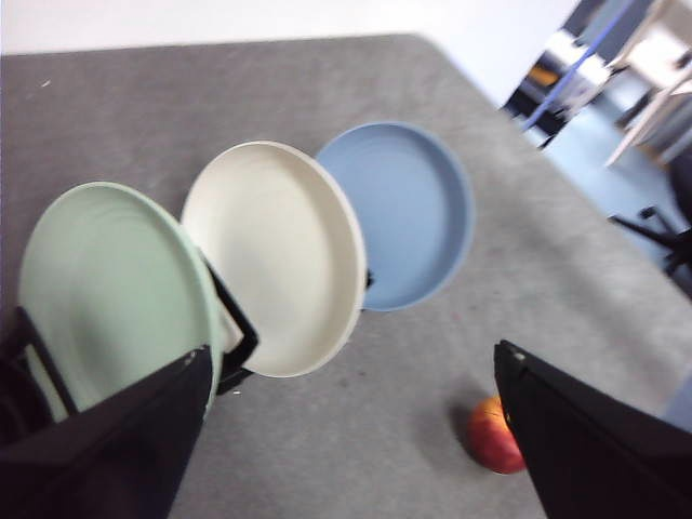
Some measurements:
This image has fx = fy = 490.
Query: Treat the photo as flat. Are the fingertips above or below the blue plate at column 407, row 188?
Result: below
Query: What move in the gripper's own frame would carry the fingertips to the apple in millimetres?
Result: 136 mm right / 266 mm down / 271 mm forward
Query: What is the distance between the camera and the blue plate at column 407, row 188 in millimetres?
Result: 524 mm
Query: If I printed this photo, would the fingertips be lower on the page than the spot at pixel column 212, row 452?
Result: no
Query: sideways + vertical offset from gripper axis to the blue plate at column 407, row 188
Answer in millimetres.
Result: 57 mm right / 40 mm down
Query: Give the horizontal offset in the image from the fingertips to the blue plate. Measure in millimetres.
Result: 57 mm right
